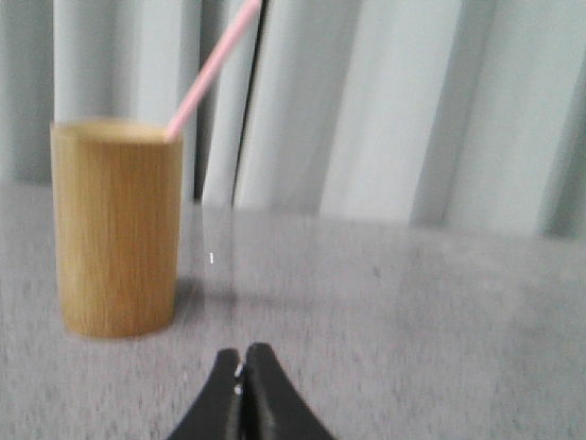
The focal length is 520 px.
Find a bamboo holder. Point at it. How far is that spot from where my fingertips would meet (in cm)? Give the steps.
Where the fingertips would meet: pixel (256, 386), depth ≈ 11.7 cm
Bamboo holder: pixel (117, 174), depth ≈ 30.5 cm
Forward = object depth − fingertip depth = 30.5 − 11.7 = 18.8 cm
Right of the fingertips ≈ -7.6 cm
Down from the fingertips ≈ -7.2 cm
Straight-line distance = √(forward² + right² + down²) = √(18.8² + (-7.6)² + (-7.2)²) = 21.5 cm
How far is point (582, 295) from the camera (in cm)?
49.5
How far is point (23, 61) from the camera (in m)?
0.674
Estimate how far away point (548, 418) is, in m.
0.302
